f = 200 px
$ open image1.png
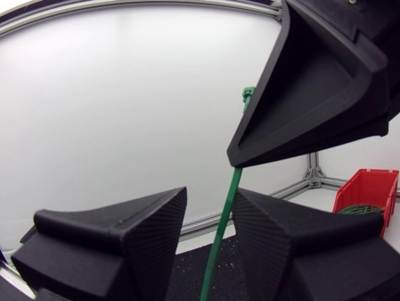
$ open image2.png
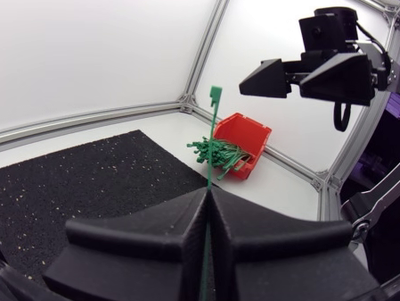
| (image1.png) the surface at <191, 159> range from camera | 62 centimetres |
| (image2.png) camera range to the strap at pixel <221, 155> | 47 centimetres |
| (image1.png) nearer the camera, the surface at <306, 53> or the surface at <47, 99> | The surface at <306, 53> |
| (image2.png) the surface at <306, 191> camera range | 64 centimetres |
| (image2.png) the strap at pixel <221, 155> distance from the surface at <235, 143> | 28 centimetres |
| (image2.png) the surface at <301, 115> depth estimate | 70 centimetres |
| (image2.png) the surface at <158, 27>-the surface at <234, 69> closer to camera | The surface at <158, 27> |
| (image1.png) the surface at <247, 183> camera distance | 70 centimetres |
